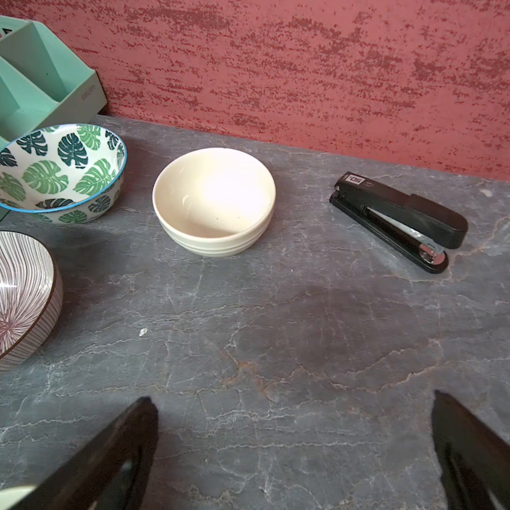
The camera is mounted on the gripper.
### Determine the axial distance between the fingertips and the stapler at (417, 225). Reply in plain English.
In the pointing direction, the distance still to close between the jaws and the stapler at (417, 225) is 8.5 inches.

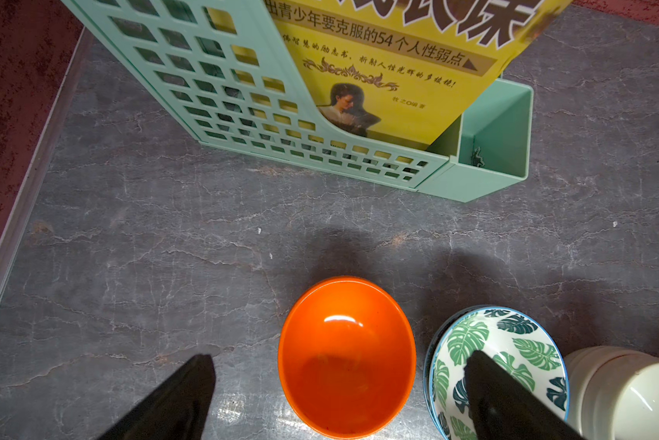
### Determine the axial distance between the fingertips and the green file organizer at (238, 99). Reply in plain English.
In the pointing direction, the distance still to close between the jaws and the green file organizer at (238, 99) is 6.0 inches.

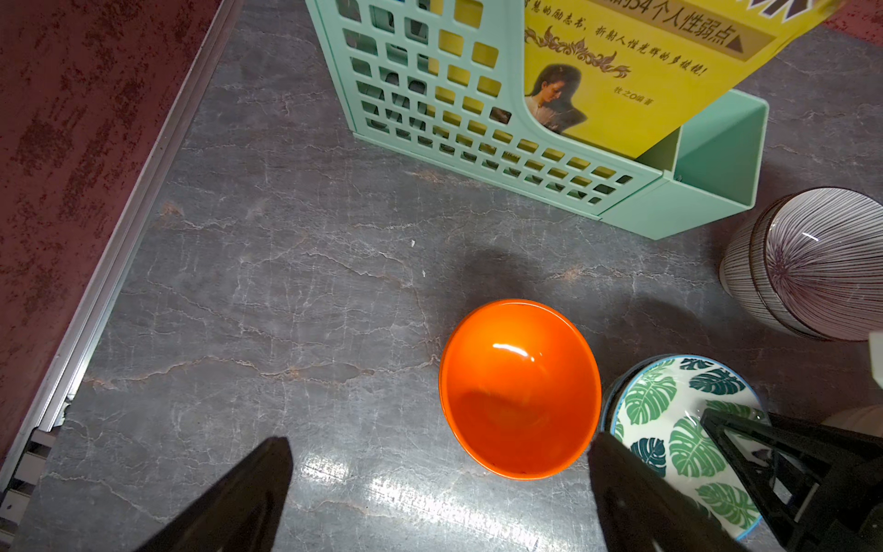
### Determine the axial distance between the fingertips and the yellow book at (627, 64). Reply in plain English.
In the pointing direction, the distance still to close between the jaws and the yellow book at (627, 64) is 5.6 inches.

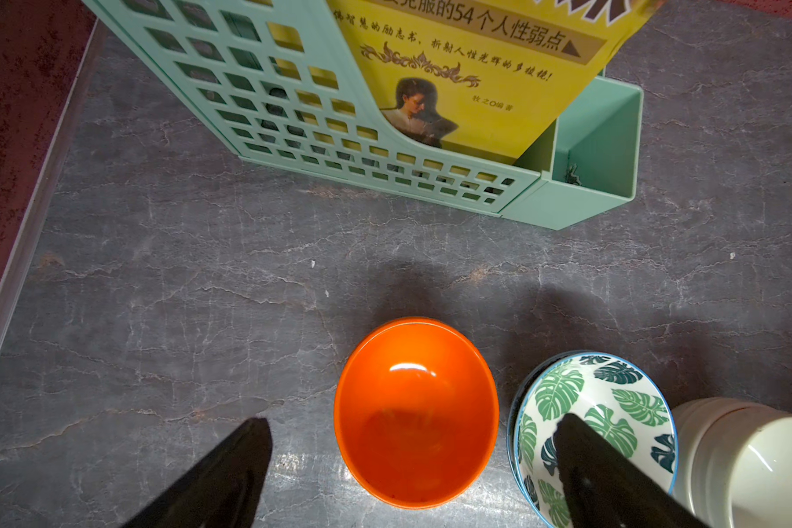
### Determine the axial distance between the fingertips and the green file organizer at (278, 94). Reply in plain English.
In the pointing direction, the distance still to close between the jaws and the green file organizer at (278, 94) is 5.6 inches.

